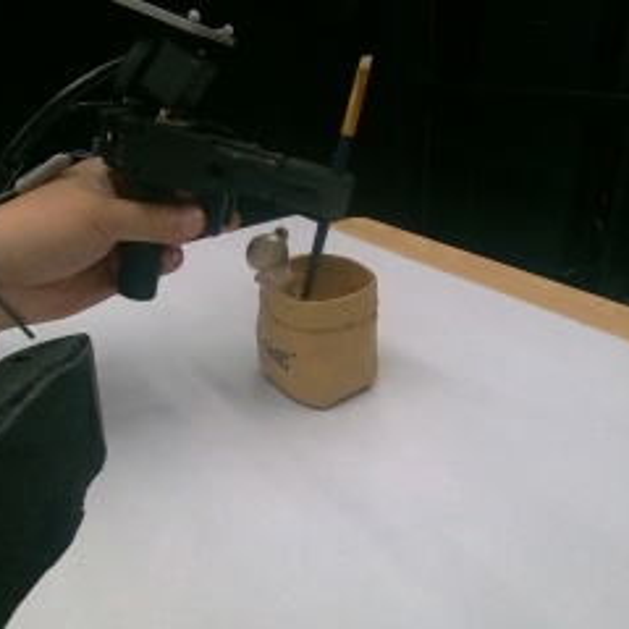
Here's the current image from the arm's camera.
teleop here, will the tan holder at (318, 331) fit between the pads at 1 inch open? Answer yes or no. No
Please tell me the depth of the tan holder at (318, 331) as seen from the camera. I'd estimate 33.8 centimetres.
